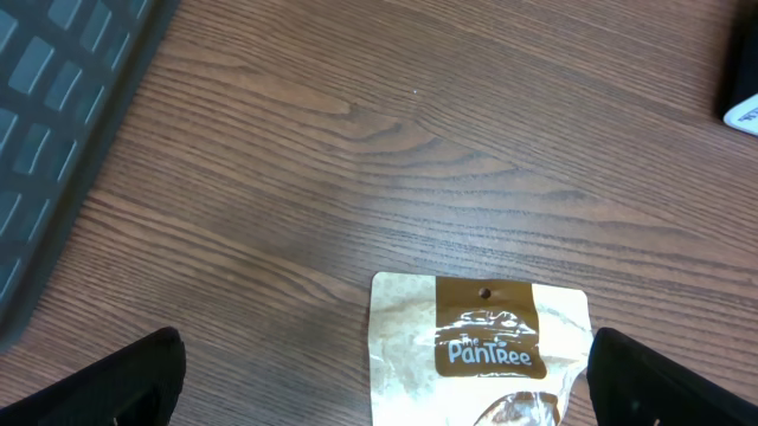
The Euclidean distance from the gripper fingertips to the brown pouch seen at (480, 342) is 17.1 centimeters.
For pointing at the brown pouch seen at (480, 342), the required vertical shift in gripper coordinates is down.
